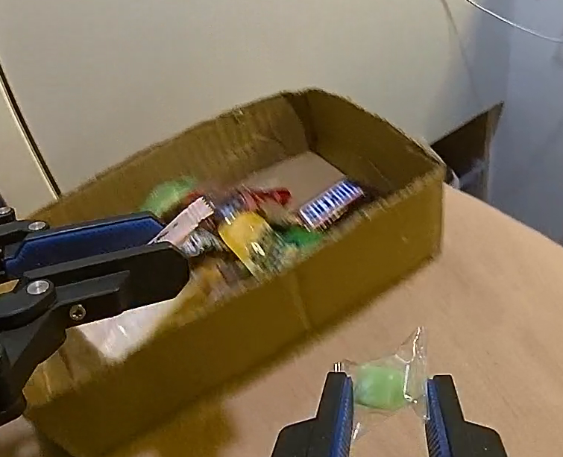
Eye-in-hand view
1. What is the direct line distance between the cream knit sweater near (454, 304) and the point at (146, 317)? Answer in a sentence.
The camera can't see the cream knit sweater from here.
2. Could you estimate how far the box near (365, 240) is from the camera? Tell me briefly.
0.224 metres from the camera.
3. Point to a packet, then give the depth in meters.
(188, 221), 0.260 metres
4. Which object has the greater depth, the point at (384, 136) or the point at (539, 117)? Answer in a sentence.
I think the point at (539, 117).
